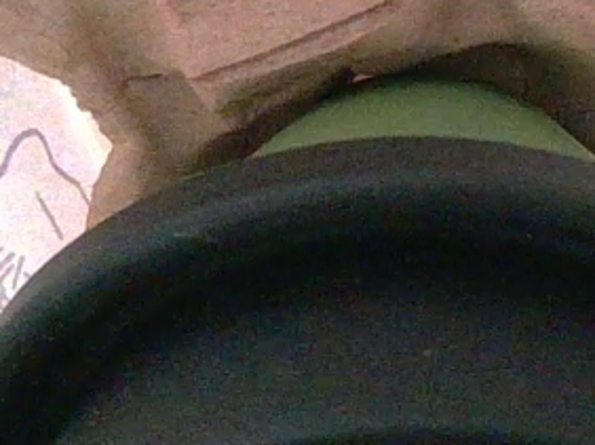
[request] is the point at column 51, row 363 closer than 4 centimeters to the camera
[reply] no
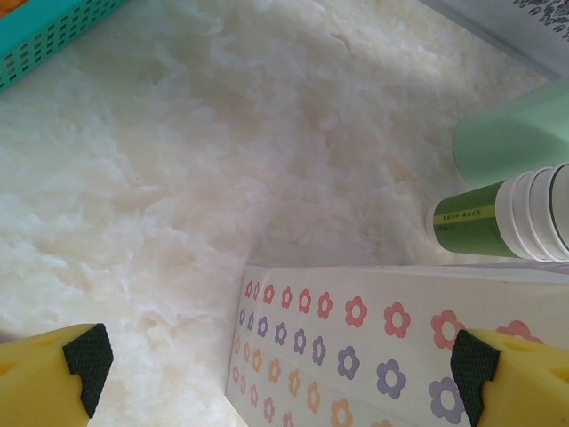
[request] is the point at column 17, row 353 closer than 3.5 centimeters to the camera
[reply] no
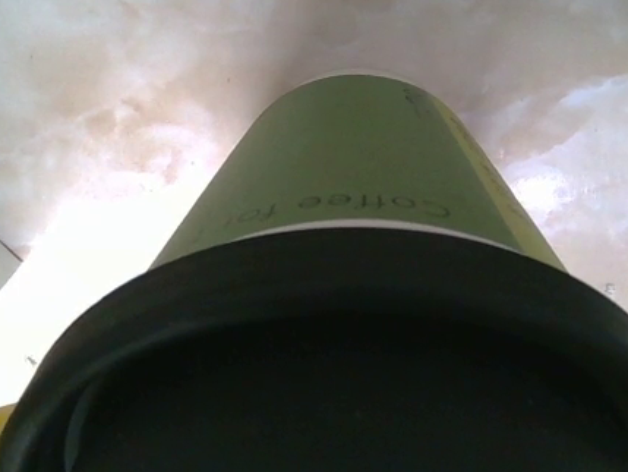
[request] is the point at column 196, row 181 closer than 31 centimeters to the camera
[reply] yes
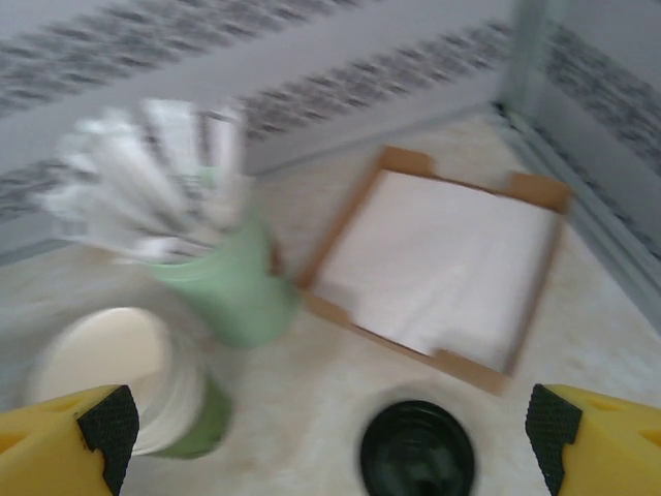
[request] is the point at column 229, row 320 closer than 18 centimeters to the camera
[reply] no
